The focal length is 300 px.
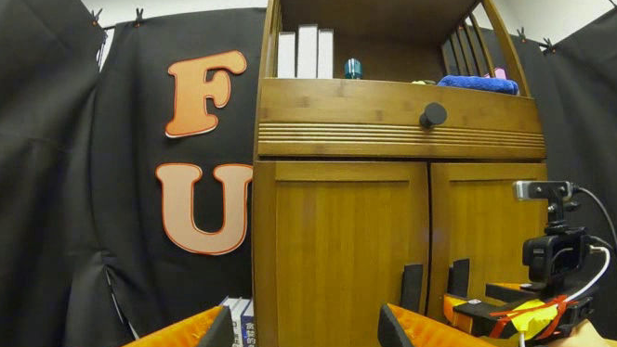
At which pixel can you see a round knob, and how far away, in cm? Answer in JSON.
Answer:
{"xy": [432, 115], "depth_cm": 43.3}

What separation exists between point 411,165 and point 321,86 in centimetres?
21.1

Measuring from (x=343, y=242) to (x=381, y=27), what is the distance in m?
0.787

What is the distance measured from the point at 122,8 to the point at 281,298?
2170 millimetres

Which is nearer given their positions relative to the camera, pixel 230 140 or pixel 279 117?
pixel 279 117

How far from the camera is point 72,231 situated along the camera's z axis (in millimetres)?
696

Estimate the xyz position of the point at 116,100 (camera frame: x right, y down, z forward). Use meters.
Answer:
(-0.687, -0.291, 0.873)

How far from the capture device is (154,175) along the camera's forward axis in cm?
86.8

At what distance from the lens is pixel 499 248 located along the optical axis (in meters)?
0.443

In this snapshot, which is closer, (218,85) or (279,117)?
(279,117)

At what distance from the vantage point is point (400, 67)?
0.891 meters

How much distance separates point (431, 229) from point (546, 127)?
999 millimetres

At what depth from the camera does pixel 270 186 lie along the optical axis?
44.5cm

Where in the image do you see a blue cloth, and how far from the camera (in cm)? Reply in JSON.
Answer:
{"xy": [477, 83], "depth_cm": 51.5}

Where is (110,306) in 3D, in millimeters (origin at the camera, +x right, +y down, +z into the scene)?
(-659, 511, 732)

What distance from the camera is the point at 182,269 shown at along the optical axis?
86.6 cm

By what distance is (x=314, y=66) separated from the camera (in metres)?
0.561

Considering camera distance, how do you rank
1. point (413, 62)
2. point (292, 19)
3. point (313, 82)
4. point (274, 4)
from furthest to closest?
point (413, 62) → point (292, 19) → point (274, 4) → point (313, 82)

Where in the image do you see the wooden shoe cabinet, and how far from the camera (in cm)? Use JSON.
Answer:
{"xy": [399, 134], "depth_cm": 46.6}

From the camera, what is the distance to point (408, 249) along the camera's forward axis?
17.42 inches
